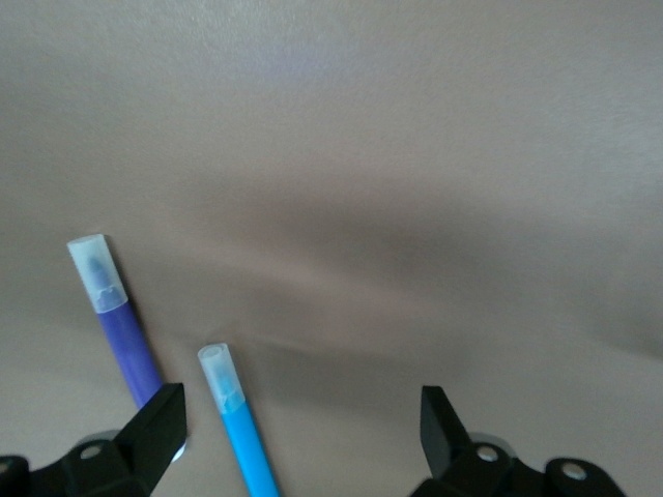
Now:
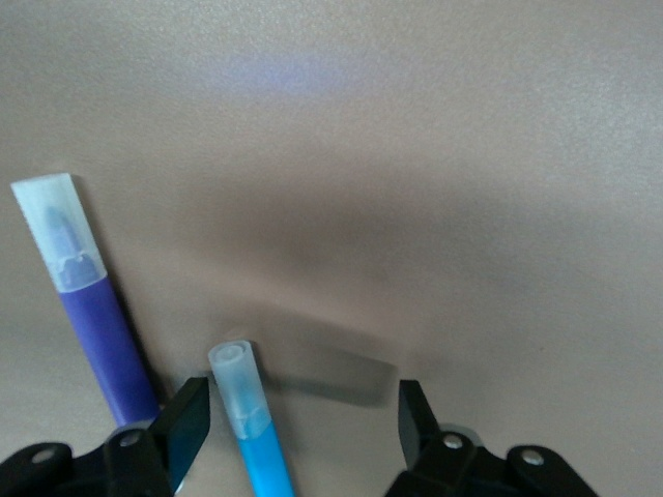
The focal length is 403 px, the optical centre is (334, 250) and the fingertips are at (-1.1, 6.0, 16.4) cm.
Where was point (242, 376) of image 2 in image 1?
[221, 368]
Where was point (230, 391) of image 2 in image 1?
[213, 378]
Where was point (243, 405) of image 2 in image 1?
[223, 388]
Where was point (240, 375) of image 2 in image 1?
[220, 367]
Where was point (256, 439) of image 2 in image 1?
[233, 413]
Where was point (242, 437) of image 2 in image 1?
[223, 411]
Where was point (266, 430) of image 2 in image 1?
[241, 406]
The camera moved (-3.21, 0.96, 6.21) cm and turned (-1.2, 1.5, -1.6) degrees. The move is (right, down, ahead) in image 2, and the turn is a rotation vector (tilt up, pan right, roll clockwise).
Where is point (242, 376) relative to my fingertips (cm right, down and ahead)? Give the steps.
Match in image 1: (221, 368)
Lens distortion: small
With the camera's turn undone = (221, 368) rotated by (1.2, -1.5, 1.6) degrees = (207, 356)
Shift in x = 207 - 242 = -35 px
Pixels from centre = 207 - 334 = -127 px
Depth = (focal length * move right - pixels from centre * move ahead) / shift = (403 * (-3.21) - (-127) * 6.21) / (-35) = (-1293.63 - (-788.67)) / (-35) = -504.96 / (-35) = 14.4 cm
Right of the camera = (x - centre x) * depth / focal length = (242 - 334) * 14.4 / 403 = -3.3 cm
Down from the camera = (y - centre y) * depth / focal length = (376 - 250) * 14.4 / 403 = 4.5 cm
Offset = (right, down, depth) - fingertips = (-3.3, 4.5, 14.4) - (-1.1, 6.0, 16.4) = (-2.2, -1.5, -2.0) cm
Between the fingers? maybe
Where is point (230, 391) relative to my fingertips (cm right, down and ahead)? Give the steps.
Match in image 1: (213, 378)
Lens distortion: small
With the camera's turn undone = (213, 378) rotated by (1.2, -1.5, 1.6) degrees = (199, 366)
Shift in x = 199 - 230 = -31 px
Pixels from centre = 199 - 334 = -135 px
Depth = (focal length * move right - pixels from centre * move ahead) / shift = (403 * (-3.21) - (-135) * 6.21) / (-31) = (-1293.63 - (-838.35)) / (-31) = -455.28 / (-31) = 14.7 cm
Right of the camera = (x - centre x) * depth / focal length = (230 - 334) * 14.7 / 403 = -3.8 cm
Down from the camera = (y - centre y) * depth / focal length = (391 - 250) * 14.7 / 403 = 5.1 cm
Offset = (right, down, depth) - fingertips = (-3.8, 5.1, 14.7) - (-1.1, 6.0, 16.4) = (-2.7, -0.9, -1.7) cm
Between the fingers? maybe
